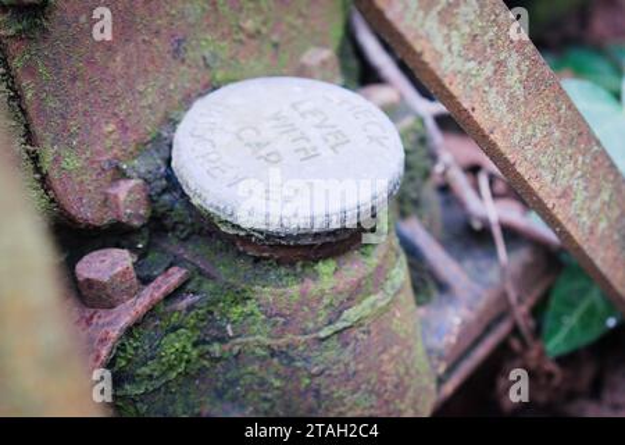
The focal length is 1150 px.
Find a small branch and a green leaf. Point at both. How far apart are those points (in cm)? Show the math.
Small branch: pixel (439, 141), depth ~ 48.2 cm
Green leaf: pixel (575, 313), depth ~ 48.4 cm
Offset in the image plane ~ 9.3 cm
Depth offset = 48.4 - 48.2 = 0.2 cm
Total distance = sqrt(offset in the image plane**2 + depth offset**2) = sqrt(9.3**2 + 0.2**2) = 9.3 cm
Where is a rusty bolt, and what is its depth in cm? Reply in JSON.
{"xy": [106, 278], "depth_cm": 36.1}
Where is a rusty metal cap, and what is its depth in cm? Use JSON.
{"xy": [286, 157], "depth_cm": 36.4}
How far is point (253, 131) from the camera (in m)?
0.372
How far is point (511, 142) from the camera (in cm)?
35.8
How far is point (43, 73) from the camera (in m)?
0.353
